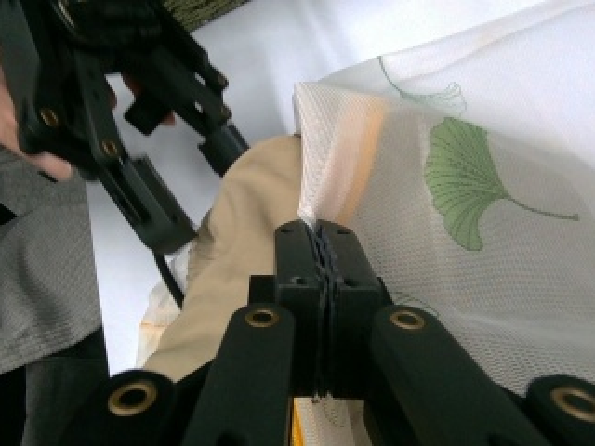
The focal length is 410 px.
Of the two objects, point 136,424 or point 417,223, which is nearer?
point 136,424

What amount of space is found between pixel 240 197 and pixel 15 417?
29.1 cm

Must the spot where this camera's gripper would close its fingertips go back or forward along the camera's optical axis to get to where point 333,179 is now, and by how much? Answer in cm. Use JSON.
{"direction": "forward", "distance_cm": 3.7}

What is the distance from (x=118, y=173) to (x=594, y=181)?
0.226 metres

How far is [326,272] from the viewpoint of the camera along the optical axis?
0.089 m

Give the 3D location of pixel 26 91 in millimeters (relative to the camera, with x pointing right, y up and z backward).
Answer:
(-100, 49, -143)

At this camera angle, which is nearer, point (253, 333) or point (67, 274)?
point (253, 333)

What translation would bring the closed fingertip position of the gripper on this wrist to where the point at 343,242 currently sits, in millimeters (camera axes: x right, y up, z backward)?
(10, 2, 14)

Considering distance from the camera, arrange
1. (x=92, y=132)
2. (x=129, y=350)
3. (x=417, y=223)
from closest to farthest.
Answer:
(x=92, y=132) < (x=417, y=223) < (x=129, y=350)

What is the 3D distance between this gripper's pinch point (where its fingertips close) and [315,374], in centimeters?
4.0

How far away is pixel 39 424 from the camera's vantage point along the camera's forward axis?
0.312 meters

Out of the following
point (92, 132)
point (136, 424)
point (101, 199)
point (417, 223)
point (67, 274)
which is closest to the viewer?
point (136, 424)

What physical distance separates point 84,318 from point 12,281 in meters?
0.084

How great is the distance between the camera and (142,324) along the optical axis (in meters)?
0.238

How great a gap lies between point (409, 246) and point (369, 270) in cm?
9.1

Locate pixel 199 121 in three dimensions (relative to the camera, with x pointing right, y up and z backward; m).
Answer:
(-0.053, 0.055, -0.215)

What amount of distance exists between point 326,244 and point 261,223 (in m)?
0.072

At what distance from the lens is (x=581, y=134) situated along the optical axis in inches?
8.67

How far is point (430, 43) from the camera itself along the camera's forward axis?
0.872ft

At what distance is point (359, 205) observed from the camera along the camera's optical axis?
0.163 metres

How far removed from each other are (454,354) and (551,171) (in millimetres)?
194

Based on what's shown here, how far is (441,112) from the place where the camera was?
0.806ft

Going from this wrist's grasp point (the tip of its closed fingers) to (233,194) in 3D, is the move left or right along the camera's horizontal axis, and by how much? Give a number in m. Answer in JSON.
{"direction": "left", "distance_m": 0.030}

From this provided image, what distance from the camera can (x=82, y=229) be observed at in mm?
399

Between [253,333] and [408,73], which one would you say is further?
[408,73]

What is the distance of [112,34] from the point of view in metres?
0.166

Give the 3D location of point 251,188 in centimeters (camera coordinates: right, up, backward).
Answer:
(-2.0, 1.5, -17.4)
